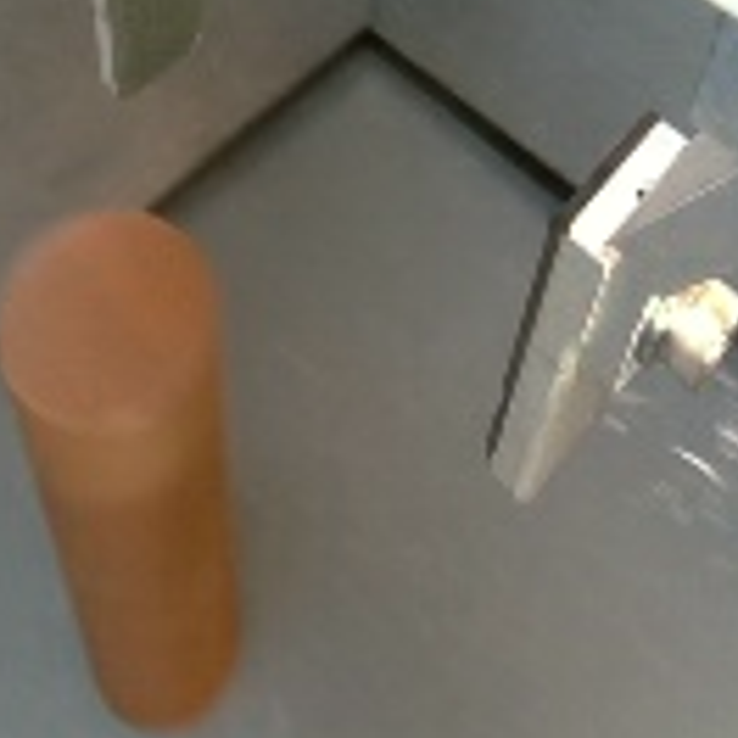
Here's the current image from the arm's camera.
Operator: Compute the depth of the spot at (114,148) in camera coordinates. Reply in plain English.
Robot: The depth is 295 millimeters.
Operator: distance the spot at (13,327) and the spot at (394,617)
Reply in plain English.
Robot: About 128 millimeters apart.
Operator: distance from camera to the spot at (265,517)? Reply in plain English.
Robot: Close to 254 millimeters.
